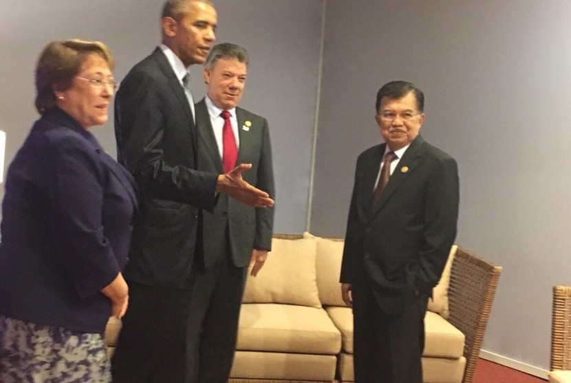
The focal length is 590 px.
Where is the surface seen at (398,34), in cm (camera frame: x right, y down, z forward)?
(76, -104, 396)

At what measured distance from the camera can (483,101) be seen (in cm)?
367

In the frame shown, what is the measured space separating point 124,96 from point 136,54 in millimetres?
2024

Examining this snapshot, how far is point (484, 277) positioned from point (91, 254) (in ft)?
6.69

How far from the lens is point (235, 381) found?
283 centimetres

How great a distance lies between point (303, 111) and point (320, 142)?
0.82 feet

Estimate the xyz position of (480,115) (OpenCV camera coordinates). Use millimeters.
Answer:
(1212, -472, 3686)

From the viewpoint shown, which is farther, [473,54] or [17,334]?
[473,54]

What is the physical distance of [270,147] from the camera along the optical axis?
2426 mm

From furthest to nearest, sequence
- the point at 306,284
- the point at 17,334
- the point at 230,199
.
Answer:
the point at 306,284 → the point at 230,199 → the point at 17,334

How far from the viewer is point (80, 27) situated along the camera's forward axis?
361 centimetres

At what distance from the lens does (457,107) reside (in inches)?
148

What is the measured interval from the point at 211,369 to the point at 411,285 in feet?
2.76

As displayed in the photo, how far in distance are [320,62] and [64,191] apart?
3.08 metres

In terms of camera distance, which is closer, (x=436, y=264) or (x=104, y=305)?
(x=104, y=305)

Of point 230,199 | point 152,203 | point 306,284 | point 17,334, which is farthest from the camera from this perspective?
point 306,284

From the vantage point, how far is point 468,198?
3766mm

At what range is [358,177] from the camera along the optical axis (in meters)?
2.40

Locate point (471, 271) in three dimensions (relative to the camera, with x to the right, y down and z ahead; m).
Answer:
(0.95, 0.41, 3.04)

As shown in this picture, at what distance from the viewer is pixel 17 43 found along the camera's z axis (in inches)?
137

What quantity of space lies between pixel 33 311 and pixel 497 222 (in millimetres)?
2934

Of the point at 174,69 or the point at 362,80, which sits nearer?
the point at 174,69

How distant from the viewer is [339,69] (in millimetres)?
4184
